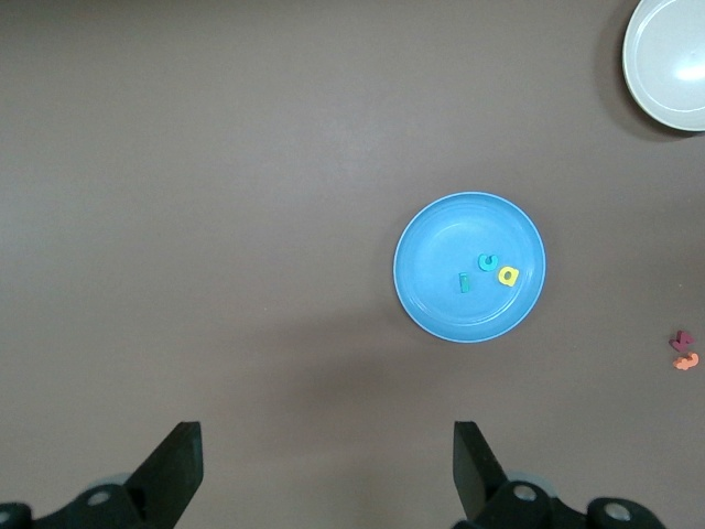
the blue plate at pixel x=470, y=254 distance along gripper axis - 41.1 cm
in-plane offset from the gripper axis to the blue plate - right: 16.3 cm and up: 4.7 cm
